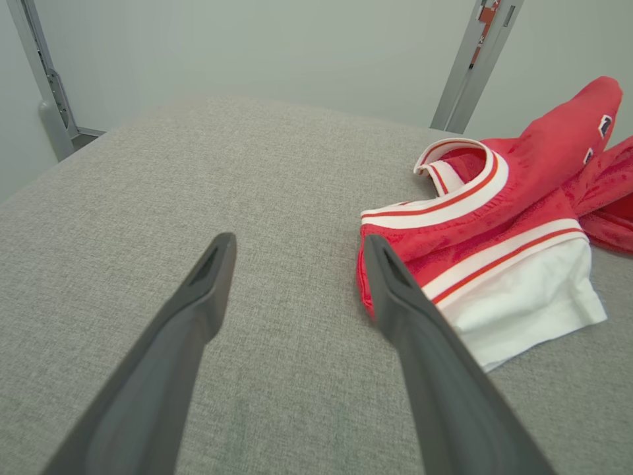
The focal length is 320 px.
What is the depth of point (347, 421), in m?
0.16
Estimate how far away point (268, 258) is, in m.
0.22
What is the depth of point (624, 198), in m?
0.24
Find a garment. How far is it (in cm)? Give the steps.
Pixel: (488, 241)
Edges: (520, 137), (599, 321)
Apparent size = sqrt((599 - 520)^2 + (321 - 137)^2) = 200 px
Actual size ≈ 13.9 cm
Distance from the camera = focal length * actual size / apparent size = 320 * 13.9 / 200 = 22.2 cm
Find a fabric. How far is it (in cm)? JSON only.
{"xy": [4, 332], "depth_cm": 17.4}
